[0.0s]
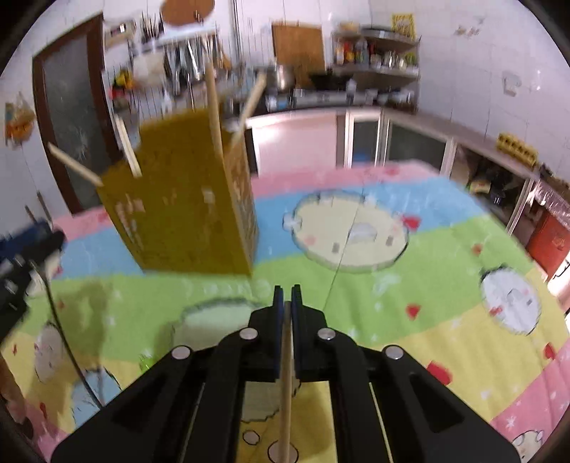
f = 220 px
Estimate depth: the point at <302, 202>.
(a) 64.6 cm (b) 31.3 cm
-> b
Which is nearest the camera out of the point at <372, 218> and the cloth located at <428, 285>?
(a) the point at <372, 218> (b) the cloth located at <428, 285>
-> b
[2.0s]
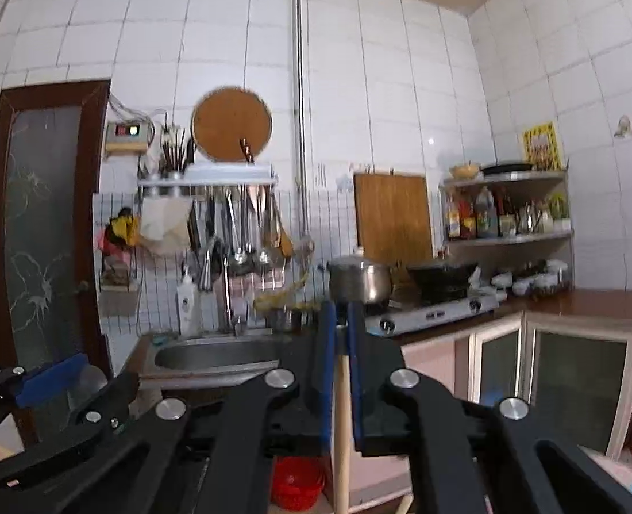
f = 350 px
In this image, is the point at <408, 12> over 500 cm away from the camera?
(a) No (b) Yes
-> a
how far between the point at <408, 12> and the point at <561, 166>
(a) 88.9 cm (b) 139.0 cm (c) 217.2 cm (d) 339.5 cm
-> b
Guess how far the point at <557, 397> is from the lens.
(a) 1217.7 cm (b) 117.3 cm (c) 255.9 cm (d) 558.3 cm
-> b
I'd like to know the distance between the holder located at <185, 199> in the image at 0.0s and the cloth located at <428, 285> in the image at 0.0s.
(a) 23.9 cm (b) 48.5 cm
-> a
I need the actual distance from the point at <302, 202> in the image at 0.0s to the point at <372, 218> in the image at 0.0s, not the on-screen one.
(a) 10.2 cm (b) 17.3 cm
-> a
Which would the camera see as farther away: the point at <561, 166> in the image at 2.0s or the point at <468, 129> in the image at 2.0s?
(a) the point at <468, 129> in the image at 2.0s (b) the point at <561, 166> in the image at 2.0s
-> a
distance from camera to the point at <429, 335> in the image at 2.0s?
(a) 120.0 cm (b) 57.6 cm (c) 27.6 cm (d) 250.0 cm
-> a
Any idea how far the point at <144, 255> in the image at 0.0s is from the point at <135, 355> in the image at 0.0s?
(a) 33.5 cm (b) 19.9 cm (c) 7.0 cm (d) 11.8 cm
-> d
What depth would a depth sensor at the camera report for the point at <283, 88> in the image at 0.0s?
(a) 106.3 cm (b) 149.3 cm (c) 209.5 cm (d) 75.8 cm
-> a
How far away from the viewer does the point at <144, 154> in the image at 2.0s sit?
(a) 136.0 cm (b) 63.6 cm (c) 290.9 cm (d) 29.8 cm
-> a
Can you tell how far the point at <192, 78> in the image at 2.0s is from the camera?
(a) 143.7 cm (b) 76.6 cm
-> a
